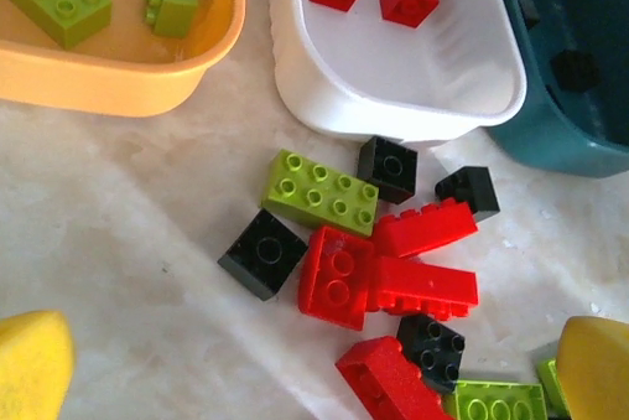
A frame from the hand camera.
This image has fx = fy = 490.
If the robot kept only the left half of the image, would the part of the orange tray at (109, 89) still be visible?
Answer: Yes
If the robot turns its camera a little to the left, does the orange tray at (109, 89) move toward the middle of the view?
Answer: Yes
